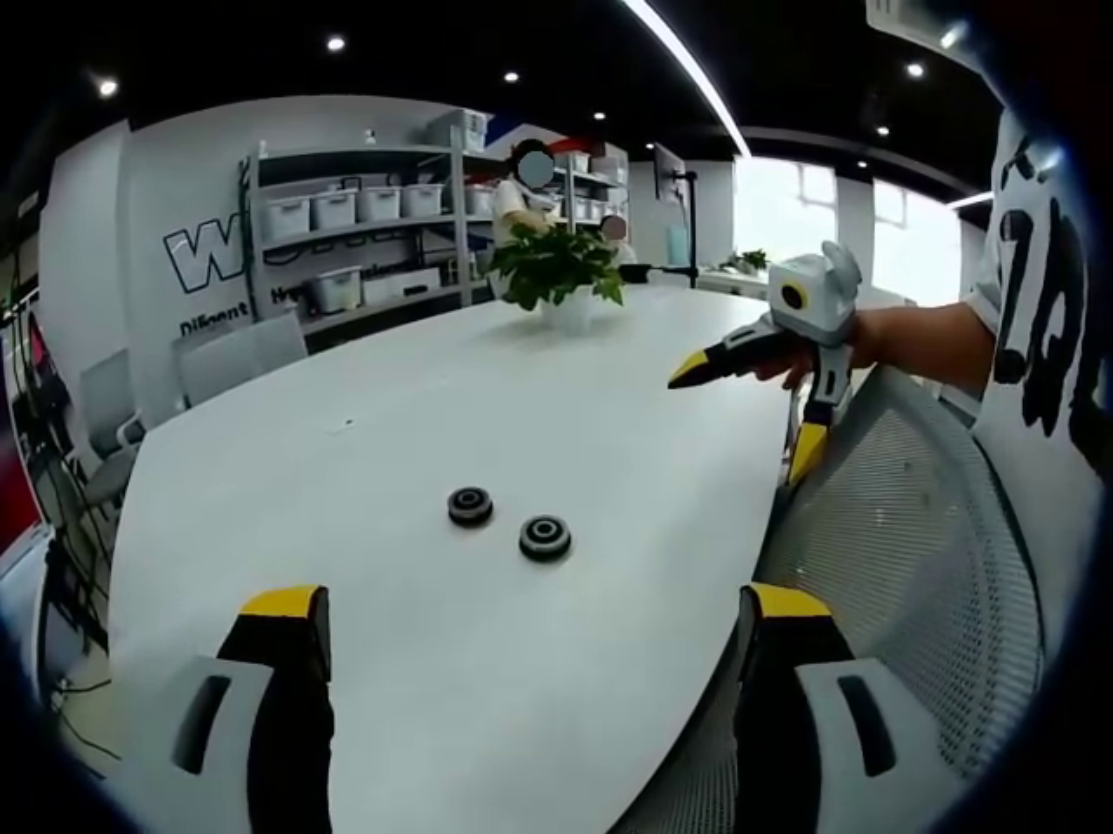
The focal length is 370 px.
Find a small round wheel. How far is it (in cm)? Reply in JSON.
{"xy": [470, 504], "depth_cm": 34.0}
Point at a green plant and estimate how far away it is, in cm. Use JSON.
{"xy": [553, 261], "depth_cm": 86.8}
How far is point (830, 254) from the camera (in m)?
0.213
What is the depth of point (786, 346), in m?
0.282
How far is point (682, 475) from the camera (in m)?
0.398
